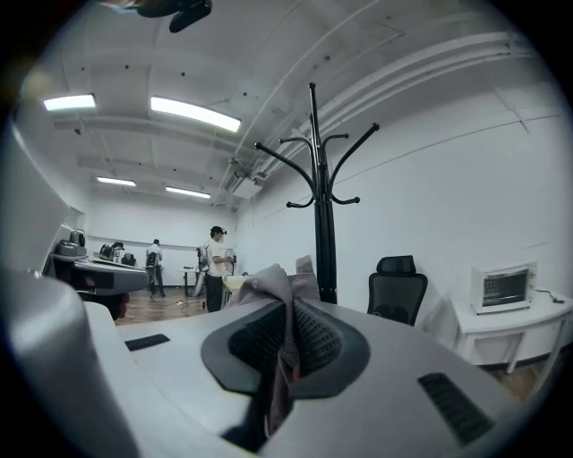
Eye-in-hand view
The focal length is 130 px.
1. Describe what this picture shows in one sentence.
A fisheye view of a white room shows a gray cloth by a black gripper in the foreground, with a black coat rack, an office chair, a toaster oven on a white table and people standing in the background.
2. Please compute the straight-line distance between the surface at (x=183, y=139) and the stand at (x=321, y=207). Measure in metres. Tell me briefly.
Approximately 3.4 meters.
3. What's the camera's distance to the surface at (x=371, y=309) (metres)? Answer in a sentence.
It's 1.1 meters away.
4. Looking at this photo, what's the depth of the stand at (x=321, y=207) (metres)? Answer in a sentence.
The camera is 0.4 meters from the stand at (x=321, y=207).
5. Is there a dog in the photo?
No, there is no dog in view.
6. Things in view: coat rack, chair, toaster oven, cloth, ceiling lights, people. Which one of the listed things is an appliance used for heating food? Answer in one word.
Oven
